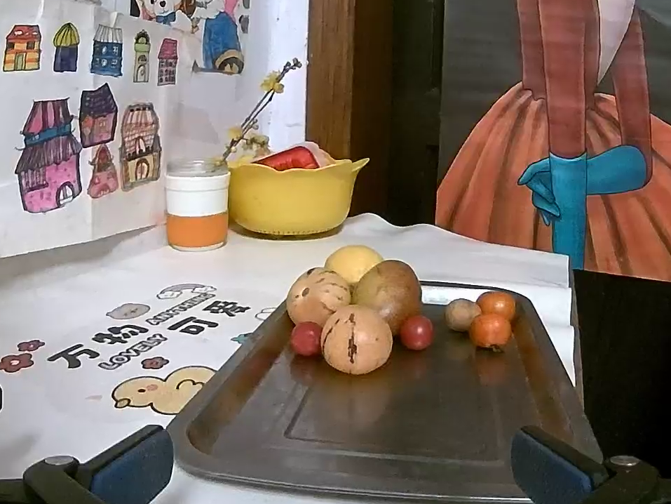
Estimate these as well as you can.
the round fruit at [357, 340] or the metal tray at [407, 452] nearer to camera The metal tray, I think.
How far is it from the orange dress at [589, 87] over to the round fruit at [357, 340]? No need to be exact. They're about 78 cm apart.
What would you say the width of the round fruit at [357, 340] is? No need to be exact. The round fruit at [357, 340]: about 4 cm.
